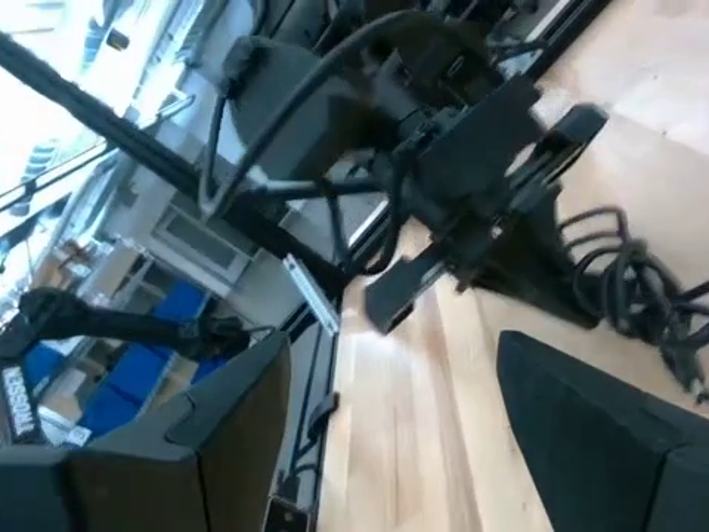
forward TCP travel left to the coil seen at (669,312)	11.6 cm
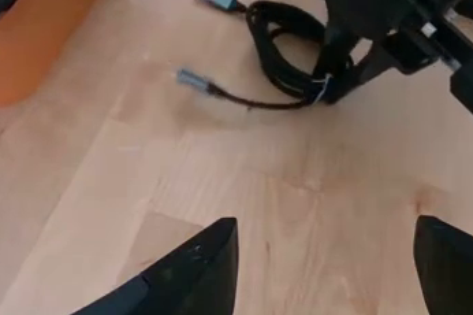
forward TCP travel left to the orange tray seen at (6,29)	12.4 cm
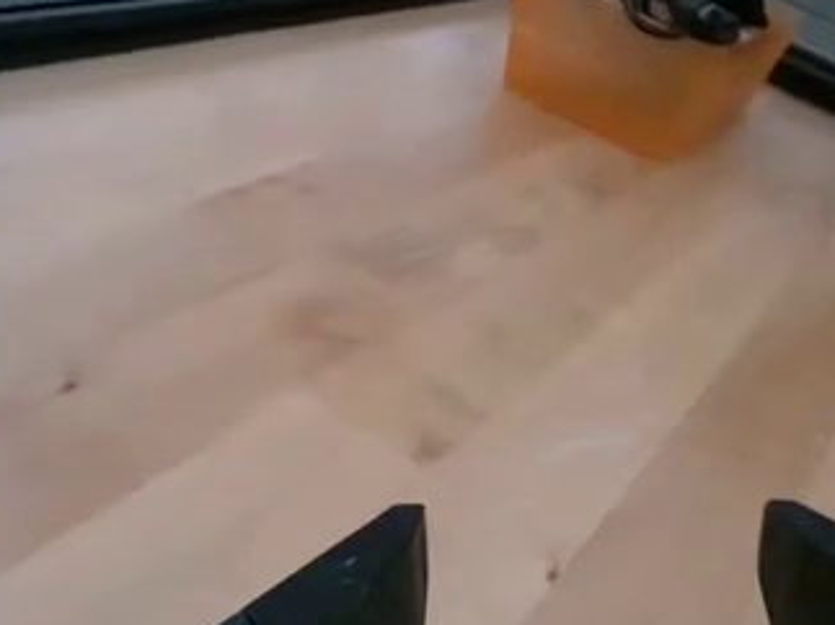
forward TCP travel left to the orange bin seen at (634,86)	37.3 cm
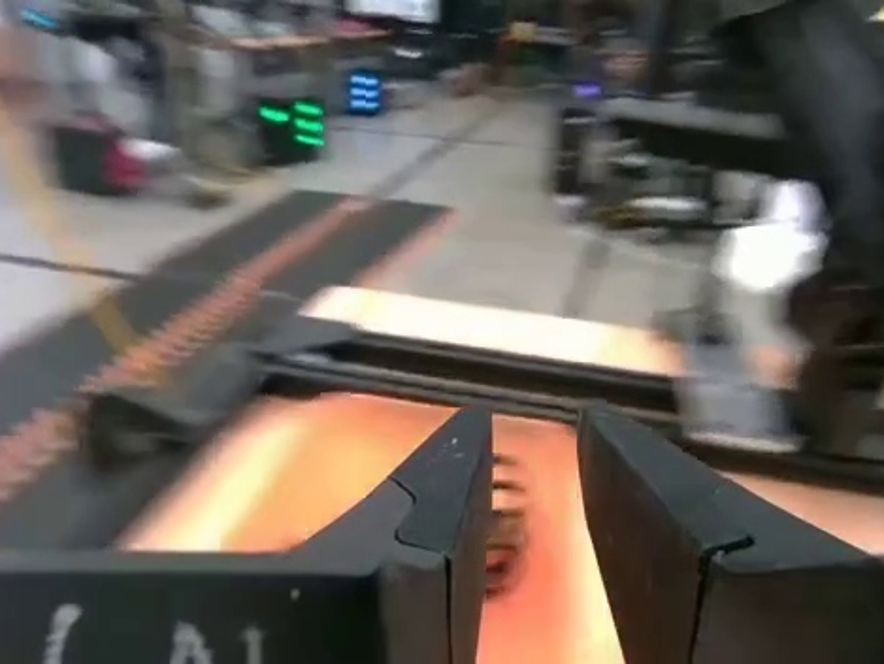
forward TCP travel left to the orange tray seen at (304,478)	14.2 cm
